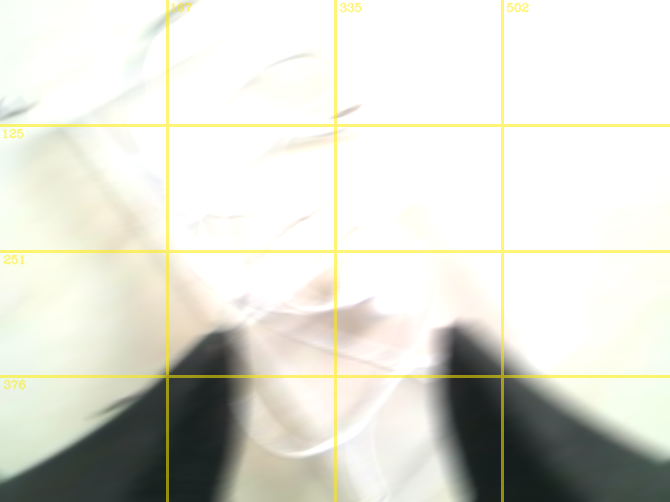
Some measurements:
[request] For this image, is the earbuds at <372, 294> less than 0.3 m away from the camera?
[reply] Yep
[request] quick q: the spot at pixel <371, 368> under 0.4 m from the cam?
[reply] Yep
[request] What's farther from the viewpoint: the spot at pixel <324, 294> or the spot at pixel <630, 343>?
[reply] spot at pixel <630, 343>
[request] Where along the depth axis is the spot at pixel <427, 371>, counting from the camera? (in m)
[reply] 0.213
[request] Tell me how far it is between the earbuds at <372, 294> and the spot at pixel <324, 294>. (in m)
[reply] 0.020
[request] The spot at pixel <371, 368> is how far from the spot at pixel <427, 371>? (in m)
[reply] 0.025
